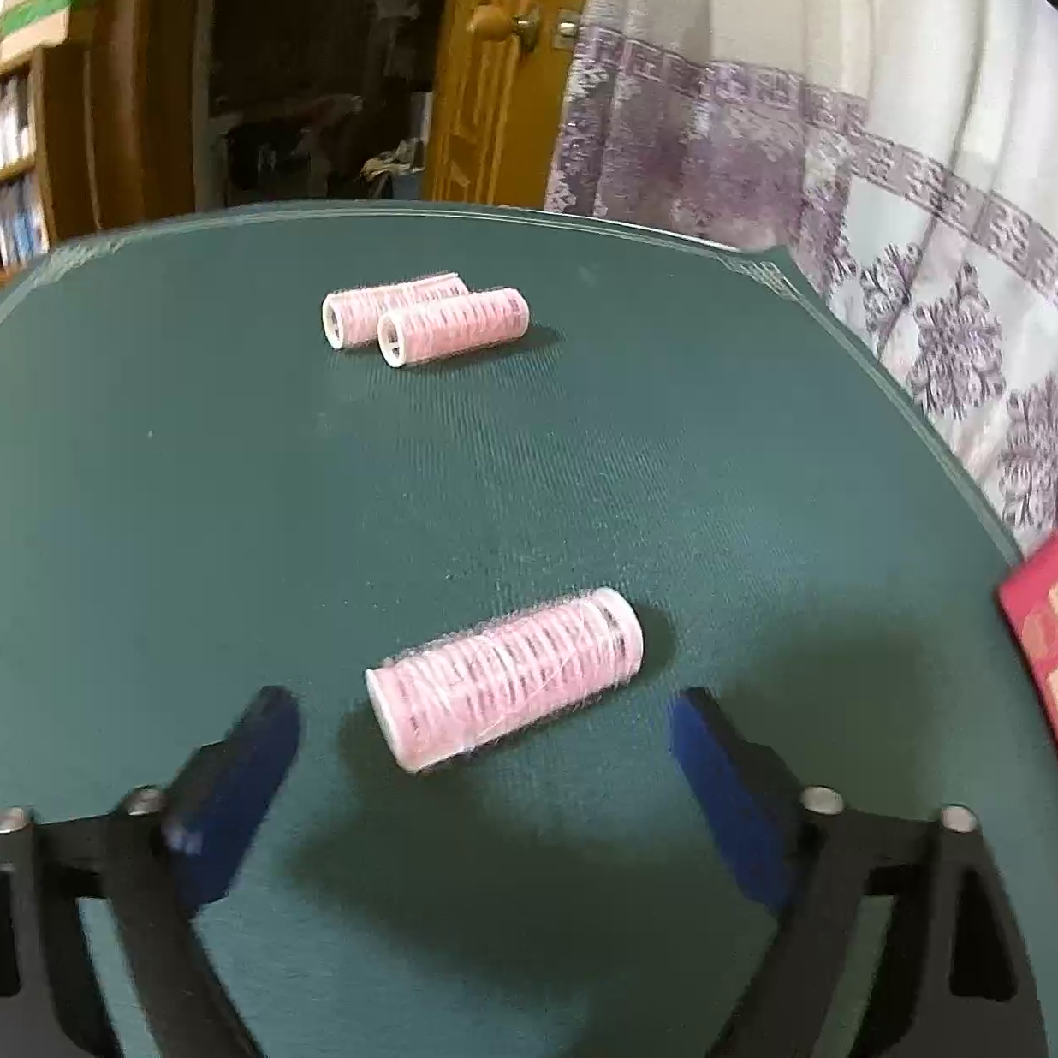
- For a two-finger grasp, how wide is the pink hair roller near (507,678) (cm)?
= 2.9
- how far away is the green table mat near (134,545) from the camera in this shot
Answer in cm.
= 15.6
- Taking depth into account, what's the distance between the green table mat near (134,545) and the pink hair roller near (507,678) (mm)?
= 136
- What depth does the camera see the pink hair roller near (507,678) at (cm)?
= 12.5
